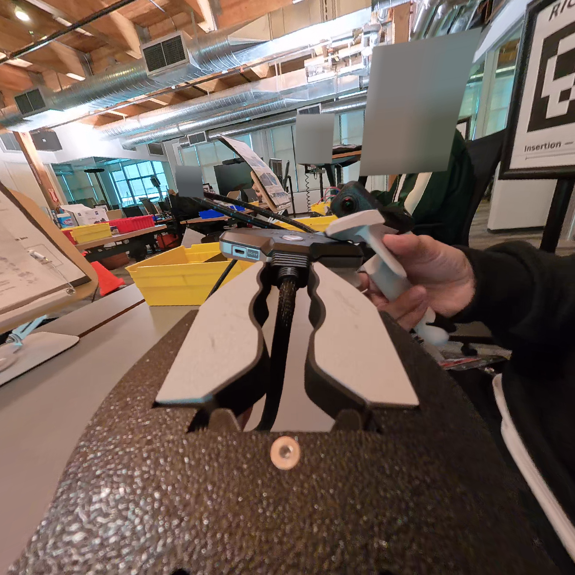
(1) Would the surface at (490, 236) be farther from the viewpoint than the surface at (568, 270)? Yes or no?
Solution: yes
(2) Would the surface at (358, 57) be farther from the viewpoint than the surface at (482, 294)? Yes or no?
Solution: yes
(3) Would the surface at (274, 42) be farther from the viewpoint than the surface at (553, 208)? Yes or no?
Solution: yes
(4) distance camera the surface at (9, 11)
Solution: about 3.06 m
